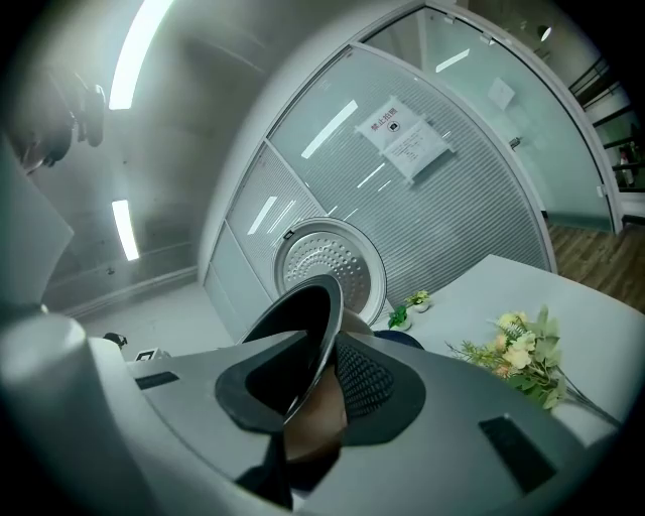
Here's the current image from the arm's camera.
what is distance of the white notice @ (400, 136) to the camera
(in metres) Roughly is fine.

0.67

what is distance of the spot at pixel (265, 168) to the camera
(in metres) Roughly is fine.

1.22

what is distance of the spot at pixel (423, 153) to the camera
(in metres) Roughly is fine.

0.64

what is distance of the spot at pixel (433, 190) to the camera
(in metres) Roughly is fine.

0.68

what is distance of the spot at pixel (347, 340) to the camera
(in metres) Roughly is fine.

0.09

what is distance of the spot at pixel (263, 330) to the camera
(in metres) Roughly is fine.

0.20

